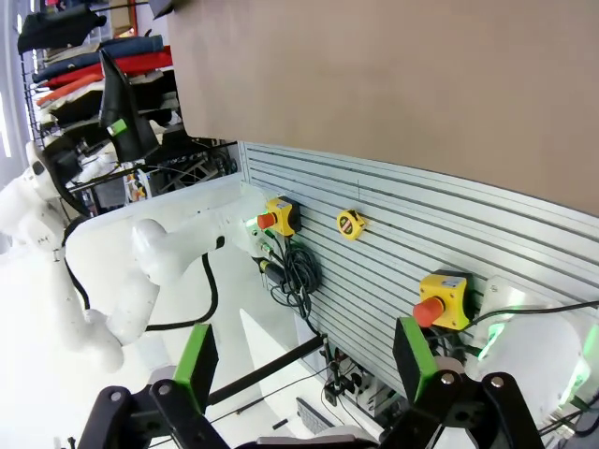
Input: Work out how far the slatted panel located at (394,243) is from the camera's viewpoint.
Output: 63.3cm
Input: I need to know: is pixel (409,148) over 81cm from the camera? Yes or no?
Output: no
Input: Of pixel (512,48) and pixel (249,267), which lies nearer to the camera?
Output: pixel (512,48)
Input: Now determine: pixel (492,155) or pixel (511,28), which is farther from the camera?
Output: pixel (492,155)
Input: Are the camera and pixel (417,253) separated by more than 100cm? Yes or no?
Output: no
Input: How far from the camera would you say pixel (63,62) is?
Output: 132.9cm
